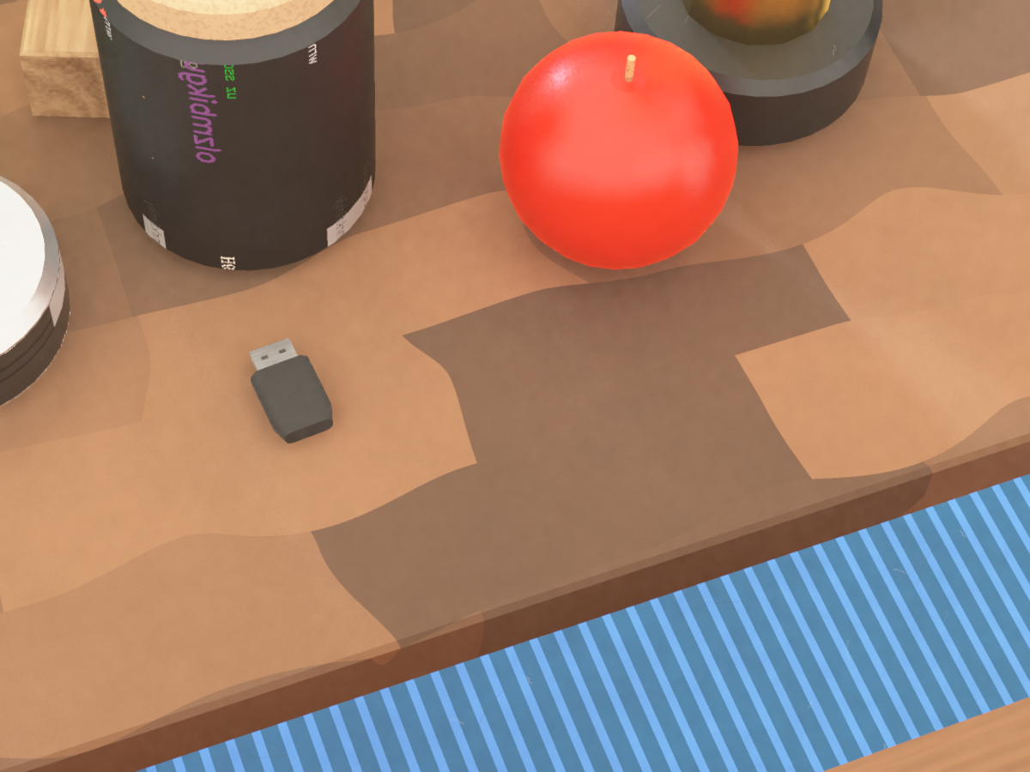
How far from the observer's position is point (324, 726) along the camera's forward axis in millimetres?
1573

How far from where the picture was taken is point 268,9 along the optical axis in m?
0.609

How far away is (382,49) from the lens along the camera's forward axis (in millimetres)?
770

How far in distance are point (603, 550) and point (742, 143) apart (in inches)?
6.68

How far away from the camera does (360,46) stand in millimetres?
652

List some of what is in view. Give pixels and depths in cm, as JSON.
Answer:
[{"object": "plug", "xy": [290, 392], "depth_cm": 68.0}]

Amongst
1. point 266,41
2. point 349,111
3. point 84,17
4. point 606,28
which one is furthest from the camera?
point 606,28

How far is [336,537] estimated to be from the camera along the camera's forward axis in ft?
2.173

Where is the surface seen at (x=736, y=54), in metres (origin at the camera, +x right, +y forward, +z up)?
(0.077, 0.731, 0.115)

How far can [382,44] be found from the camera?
77.2 cm

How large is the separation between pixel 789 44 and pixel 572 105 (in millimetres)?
104

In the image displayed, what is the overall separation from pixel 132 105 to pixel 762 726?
1.044 metres

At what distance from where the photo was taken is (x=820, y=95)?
0.735 meters

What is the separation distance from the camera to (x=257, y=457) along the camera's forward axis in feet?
2.219

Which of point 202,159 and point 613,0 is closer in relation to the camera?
point 202,159

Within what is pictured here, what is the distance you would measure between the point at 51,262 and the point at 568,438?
0.175 m

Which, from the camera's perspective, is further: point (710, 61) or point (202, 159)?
point (710, 61)

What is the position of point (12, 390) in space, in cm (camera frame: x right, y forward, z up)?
(-16.1, 67.5, -0.2)
